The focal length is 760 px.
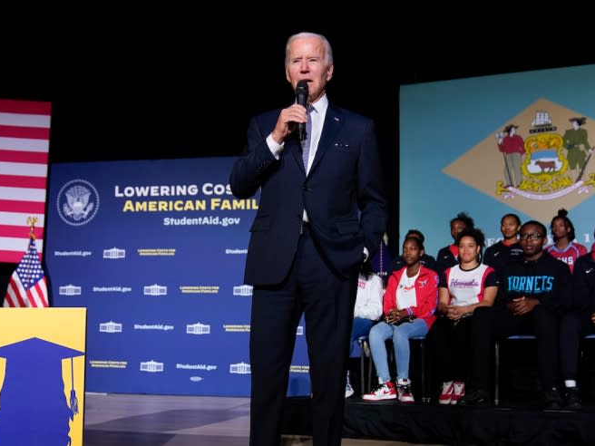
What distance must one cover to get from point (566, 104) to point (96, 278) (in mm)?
4340

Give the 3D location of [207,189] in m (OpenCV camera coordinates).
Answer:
(-0.82, -0.31, 6.88)

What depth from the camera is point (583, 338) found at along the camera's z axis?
438 centimetres

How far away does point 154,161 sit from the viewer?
705 centimetres

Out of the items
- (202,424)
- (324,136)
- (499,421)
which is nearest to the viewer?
(324,136)

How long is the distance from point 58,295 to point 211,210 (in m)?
1.64

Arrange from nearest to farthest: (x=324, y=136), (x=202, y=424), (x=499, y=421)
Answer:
(x=324, y=136), (x=499, y=421), (x=202, y=424)

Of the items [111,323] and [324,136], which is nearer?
[324,136]

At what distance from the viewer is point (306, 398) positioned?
14.5 feet

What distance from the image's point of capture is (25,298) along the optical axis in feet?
22.3

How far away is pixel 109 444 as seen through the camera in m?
3.63

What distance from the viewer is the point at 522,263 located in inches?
185

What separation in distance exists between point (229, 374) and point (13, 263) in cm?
239

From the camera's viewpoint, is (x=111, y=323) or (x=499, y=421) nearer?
(x=499, y=421)

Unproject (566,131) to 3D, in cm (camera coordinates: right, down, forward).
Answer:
(214, -73, 607)

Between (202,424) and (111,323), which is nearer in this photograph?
(202,424)

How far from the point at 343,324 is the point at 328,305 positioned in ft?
0.23

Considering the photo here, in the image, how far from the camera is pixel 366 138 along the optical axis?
199cm

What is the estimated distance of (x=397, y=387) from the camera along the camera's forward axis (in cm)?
452

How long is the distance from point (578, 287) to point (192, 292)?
3.45 m

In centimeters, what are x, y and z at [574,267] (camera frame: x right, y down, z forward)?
(164, 27, 451)

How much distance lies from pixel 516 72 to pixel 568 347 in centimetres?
294

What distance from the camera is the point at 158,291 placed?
6.82 metres
